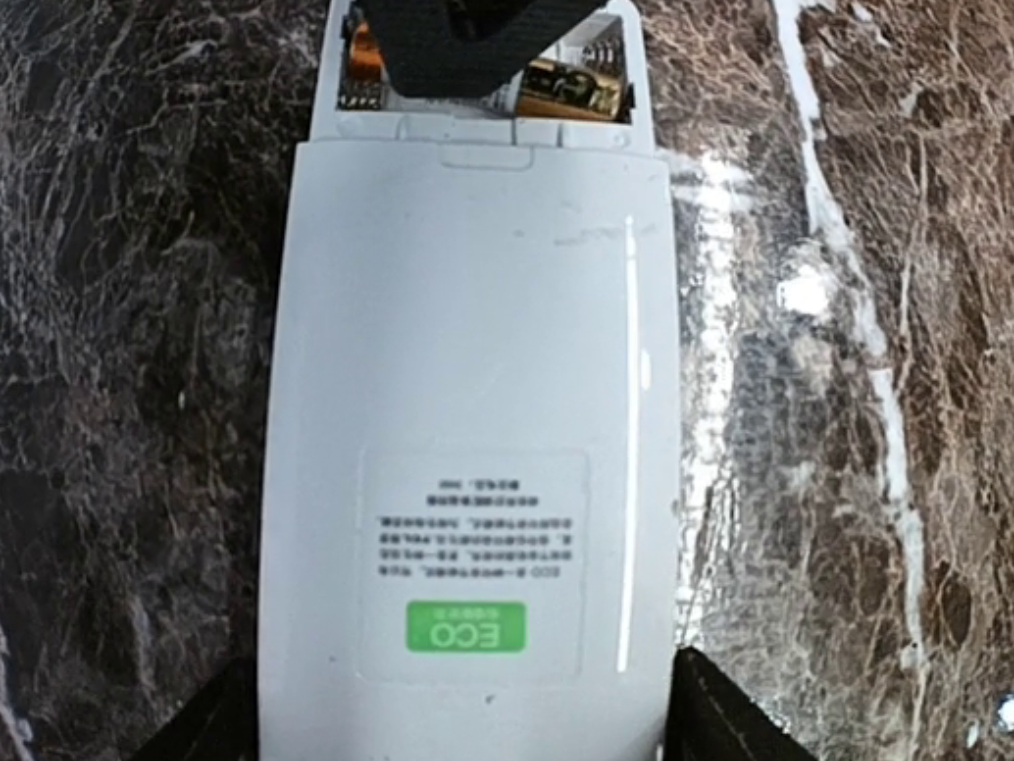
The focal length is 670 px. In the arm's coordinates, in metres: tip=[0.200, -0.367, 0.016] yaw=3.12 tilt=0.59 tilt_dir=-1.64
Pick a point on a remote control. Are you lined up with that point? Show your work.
Remote control: pixel (467, 412)
Where the gripper would land: (466, 690)
Error right in the picture ≈ 0.000 m
Error up in the picture ≈ 0.042 m
Picture right, in the arm's axes = (cos(yaw), sin(yaw)) = (cos(3.12), sin(3.12)) = (-1.000, 0.022)
Picture up, in the arm's axes = (-sin(yaw), cos(yaw)) = (-0.022, -1.000)
Move = error right * picture right + error up * picture up = 0.000 * (-1.000, 0.022) + 0.042 * (-0.022, -1.000) = (-0.001, -0.042) m
Goal = tip + move = (0.200, -0.367) + (-0.001, -0.042) = (0.199, -0.409) m
Distance to move = sqrt((-0.001)^2 + (-0.042)^2) = 0.042 m
Lined up (within 0.02 m)? 0.042 >= 0.02, so no
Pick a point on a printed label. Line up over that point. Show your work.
Printed label: pixel (471, 556)
Where the gripper would land: (466, 690)
Error right in the picture ≈ 0.000 m
Error up in the picture ≈ 0.024 m
Picture right, in the arm's axes = (cos(yaw), sin(yaw)) = (cos(3.12), sin(3.12)) = (-1.000, 0.022)
Picture up, in the arm's axes = (-sin(yaw), cos(yaw)) = (-0.022, -1.000)
Move = error right * picture right + error up * picture up = 0.000 * (-1.000, 0.022) + 0.024 * (-0.022, -1.000) = (-0.001, -0.024) m
Goal = tip + move = (0.200, -0.367) + (-0.001, -0.024) = (0.199, -0.391) m
Distance to move = sqrt((-0.001)^2 + (-0.024)^2) = 0.024 m
Lined up before moving (within 0.02 m)? 0.024 >= 0.02, so no
